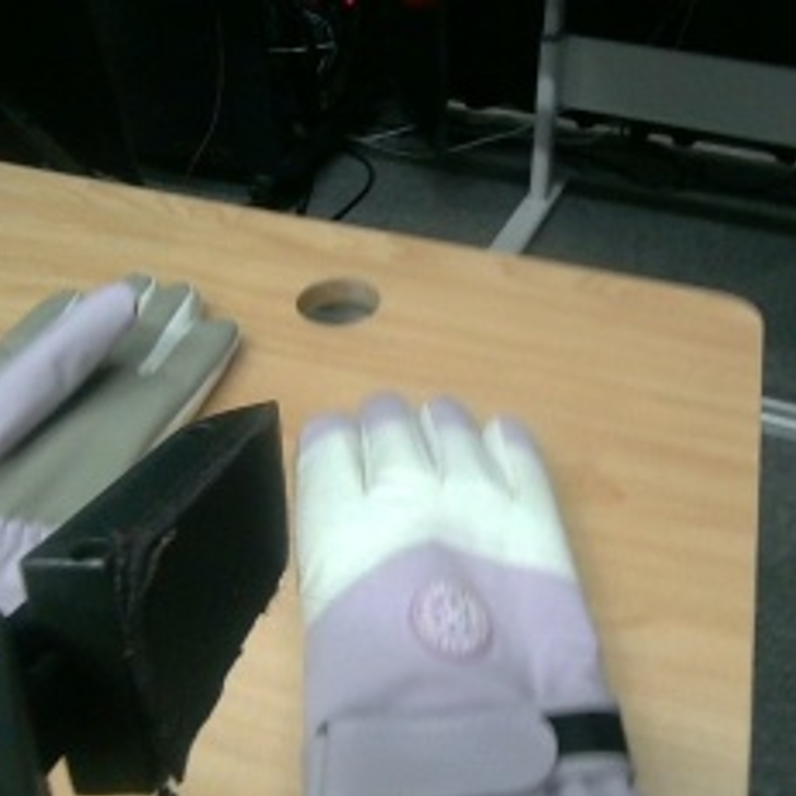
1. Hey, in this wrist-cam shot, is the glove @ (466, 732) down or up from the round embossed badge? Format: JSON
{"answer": "down"}
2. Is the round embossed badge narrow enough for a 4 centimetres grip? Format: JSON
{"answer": true}
